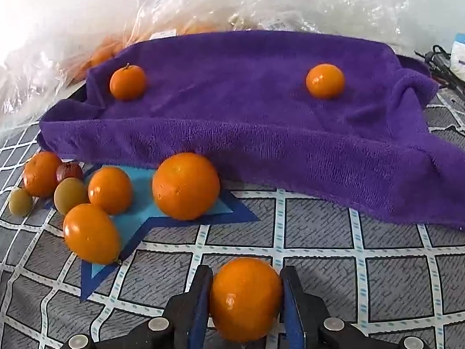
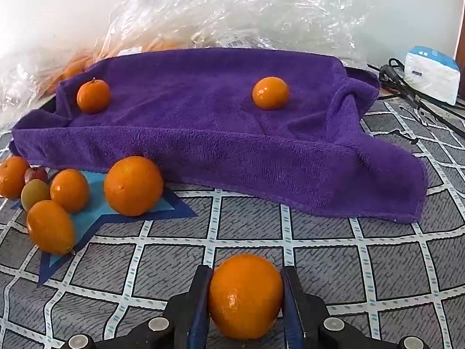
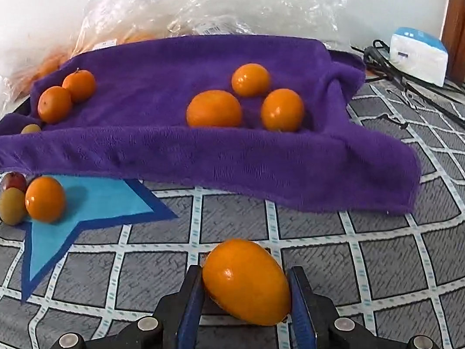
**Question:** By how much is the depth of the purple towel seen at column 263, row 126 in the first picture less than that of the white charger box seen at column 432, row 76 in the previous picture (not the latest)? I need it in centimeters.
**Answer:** 13.8

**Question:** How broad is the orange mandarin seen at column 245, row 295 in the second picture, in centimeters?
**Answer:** 2.9

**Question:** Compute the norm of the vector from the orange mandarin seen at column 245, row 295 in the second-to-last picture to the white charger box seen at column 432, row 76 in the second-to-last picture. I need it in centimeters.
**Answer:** 38.8

